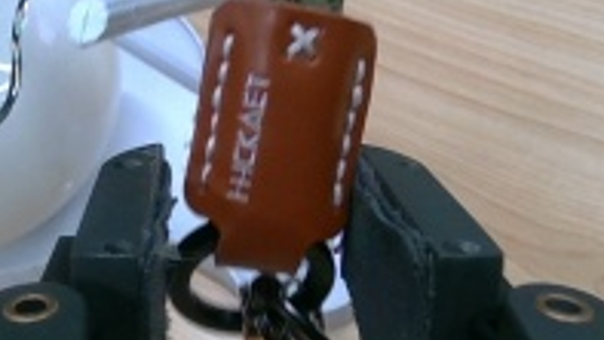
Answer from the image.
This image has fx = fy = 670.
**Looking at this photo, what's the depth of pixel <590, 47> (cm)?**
about 29.7 centimetres

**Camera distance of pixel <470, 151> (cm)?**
about 27.2 centimetres

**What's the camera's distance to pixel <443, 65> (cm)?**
about 30.0 centimetres

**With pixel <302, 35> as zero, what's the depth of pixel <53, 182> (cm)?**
about 13.1 centimetres

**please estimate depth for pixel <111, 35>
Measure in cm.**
about 9.6 centimetres

